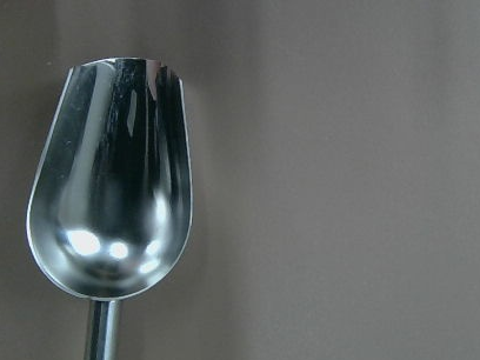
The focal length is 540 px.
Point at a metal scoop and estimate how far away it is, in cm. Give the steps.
Position in the image: (111, 201)
Opposite edges: (28, 236), (167, 272)
Size in pixels = √((167 − 28)² + (272 − 236)²) = 144 px
Real size ≈ 8.6 cm
Distance from the camera = focal length × real size ÷ size in pixels = 540 × 8.6 ÷ 144 = 32.2 cm
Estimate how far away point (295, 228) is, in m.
0.360
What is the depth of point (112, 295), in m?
0.323
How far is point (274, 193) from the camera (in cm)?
35.9
